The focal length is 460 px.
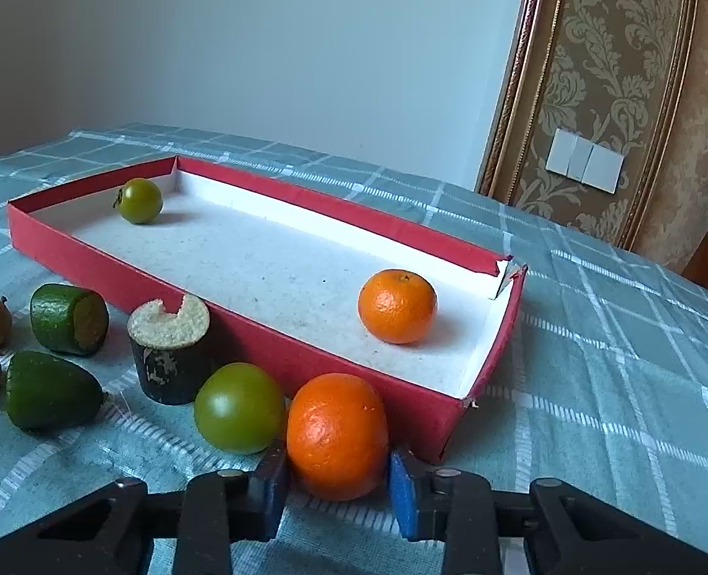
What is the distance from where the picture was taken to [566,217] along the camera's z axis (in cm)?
90.1

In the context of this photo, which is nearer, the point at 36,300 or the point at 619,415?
the point at 36,300

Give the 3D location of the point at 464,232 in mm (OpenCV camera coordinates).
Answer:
(117, -60, 483)

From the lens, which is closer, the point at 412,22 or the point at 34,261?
the point at 34,261

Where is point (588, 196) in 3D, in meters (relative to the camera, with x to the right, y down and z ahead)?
(0.495, -0.204, 0.879)

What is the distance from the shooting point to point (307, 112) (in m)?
0.890

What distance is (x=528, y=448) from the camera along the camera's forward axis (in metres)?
0.198

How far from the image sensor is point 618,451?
207mm

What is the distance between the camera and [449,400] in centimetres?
16.7

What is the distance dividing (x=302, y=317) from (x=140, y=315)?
103mm

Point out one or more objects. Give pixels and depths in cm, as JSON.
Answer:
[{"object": "orange", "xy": [397, 305], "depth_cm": 24.3}, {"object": "green tomato", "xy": [140, 200], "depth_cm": 31.8}, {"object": "shallow red box", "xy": [244, 325], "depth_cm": 18.6}]

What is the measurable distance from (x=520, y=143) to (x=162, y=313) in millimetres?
817

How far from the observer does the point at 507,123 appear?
31.85 inches

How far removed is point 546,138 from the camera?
829 millimetres

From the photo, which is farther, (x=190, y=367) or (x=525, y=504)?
(x=190, y=367)

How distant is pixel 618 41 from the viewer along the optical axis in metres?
0.734

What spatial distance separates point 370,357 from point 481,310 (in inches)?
4.44

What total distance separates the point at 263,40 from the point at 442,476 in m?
0.928
